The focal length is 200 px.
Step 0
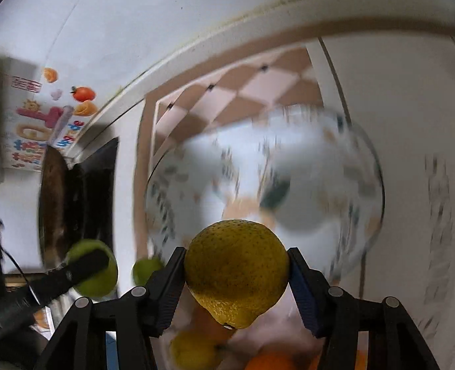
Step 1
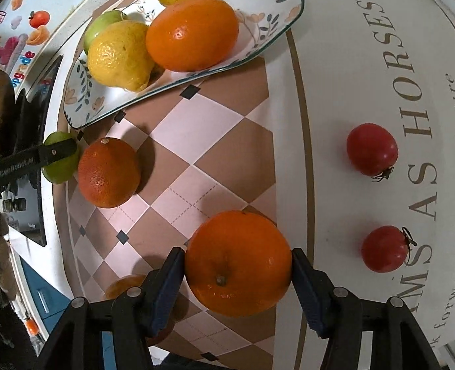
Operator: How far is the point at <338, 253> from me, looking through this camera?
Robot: 11.4 cm
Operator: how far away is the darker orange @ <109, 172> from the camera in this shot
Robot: 12.5 cm
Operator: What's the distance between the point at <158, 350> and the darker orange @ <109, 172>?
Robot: 20.1 cm
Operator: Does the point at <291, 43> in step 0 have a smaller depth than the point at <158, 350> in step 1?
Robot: no
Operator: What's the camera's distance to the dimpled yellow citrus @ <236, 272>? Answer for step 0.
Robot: 8.3 cm
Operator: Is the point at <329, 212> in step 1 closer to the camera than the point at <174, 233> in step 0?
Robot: yes
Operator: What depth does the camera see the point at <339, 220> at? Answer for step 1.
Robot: 11.5 cm
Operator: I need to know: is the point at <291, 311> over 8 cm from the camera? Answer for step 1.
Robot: yes
